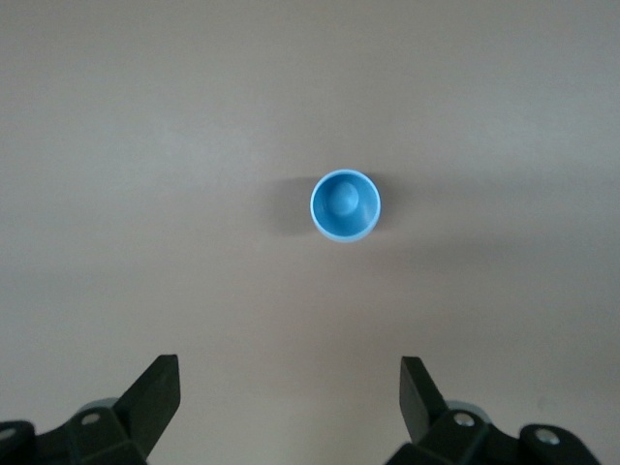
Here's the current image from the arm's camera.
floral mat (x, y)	No floral mat visible.
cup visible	Yes.
